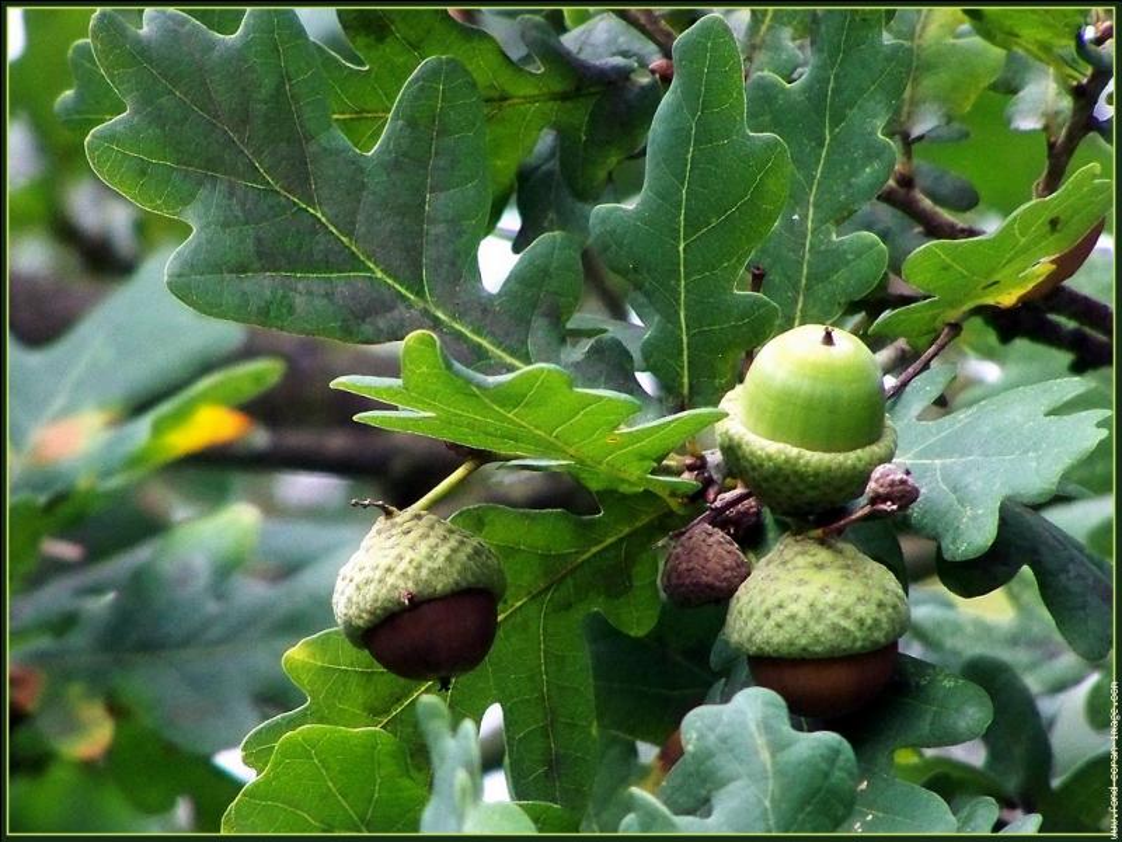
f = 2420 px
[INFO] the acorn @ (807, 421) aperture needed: 2 centimetres
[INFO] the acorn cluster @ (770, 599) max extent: 6 centimetres
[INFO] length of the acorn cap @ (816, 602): 2 centimetres
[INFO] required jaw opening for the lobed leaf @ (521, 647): 4 centimetres
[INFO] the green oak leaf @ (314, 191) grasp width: 4 centimetres
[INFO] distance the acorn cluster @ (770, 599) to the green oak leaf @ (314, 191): 7 centimetres
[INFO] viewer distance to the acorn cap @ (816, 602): 26 centimetres
